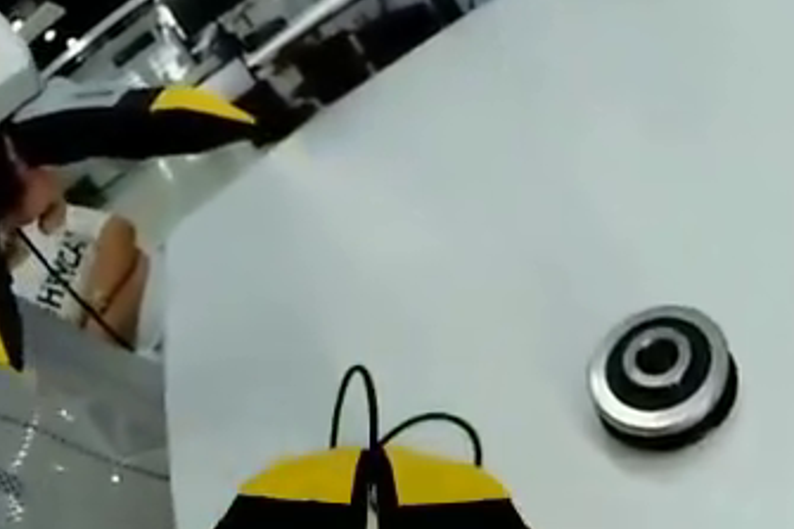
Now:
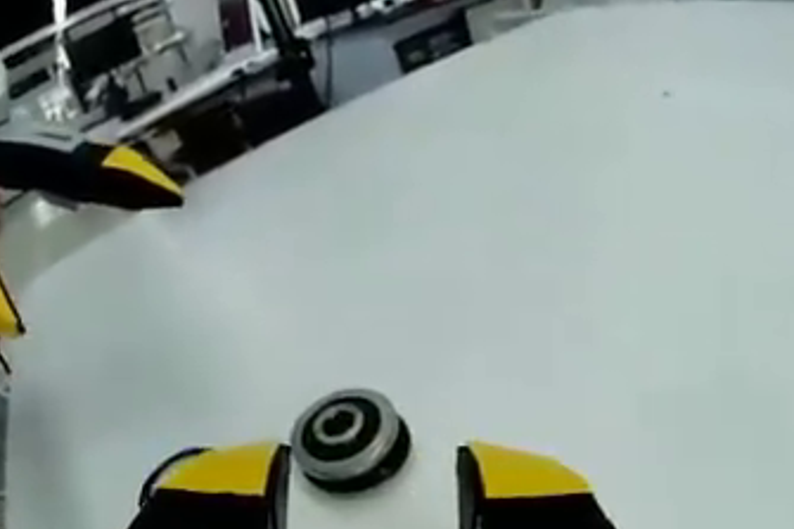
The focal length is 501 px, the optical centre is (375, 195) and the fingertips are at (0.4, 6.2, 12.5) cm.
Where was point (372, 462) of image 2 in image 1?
[704, 410]
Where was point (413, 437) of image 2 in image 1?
[739, 378]
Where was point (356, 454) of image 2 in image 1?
[685, 399]
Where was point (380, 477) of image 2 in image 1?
[704, 429]
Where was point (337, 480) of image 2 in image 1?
[659, 434]
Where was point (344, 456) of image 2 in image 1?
[668, 403]
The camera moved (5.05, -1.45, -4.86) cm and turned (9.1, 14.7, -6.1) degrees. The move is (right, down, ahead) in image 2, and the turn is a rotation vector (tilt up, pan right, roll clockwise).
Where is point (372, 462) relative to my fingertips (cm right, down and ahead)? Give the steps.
In image 1: (704, 410)
Lens distortion: too large to triangulate
Depth ≈ 15.3 cm
Right of the camera ≈ -0.1 cm
Down from the camera ≈ 9.1 cm
Offset = (right, down, depth) − fingertips = (-0.1, 9.1, 15.3) − (0.4, 6.2, 12.5) = (-0.5, 2.9, 2.8) cm
Would the fingertips close on that exact spot? no
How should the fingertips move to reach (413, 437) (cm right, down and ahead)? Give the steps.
In image 1: (739, 378)
Lens distortion: too large to triangulate
Depth ≈ 17.8 cm
Right of the camera ≈ 1.5 cm
Down from the camera ≈ 9.4 cm
Offset = (right, down, depth) − fingertips = (1.5, 9.4, 17.8) − (0.4, 6.2, 12.5) = (1.1, 3.2, 5.3) cm
Would the fingertips close on that exact spot? no
